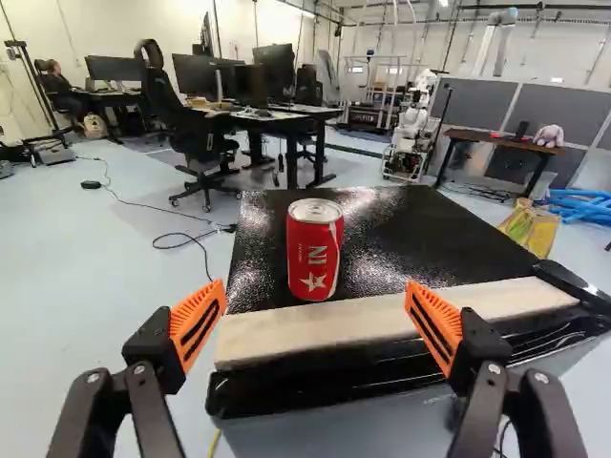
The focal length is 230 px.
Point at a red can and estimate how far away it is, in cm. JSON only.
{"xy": [315, 251], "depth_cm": 22.0}
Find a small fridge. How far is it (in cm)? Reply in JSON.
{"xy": [400, 239], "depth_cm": 38.0}
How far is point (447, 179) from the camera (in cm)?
311.4
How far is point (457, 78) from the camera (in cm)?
264.8
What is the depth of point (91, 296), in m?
1.203
